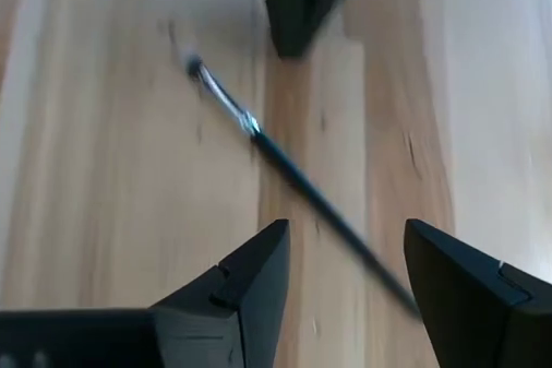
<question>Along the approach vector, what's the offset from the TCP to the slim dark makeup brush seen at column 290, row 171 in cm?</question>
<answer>3.4</answer>
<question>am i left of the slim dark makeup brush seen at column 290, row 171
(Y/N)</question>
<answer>N</answer>
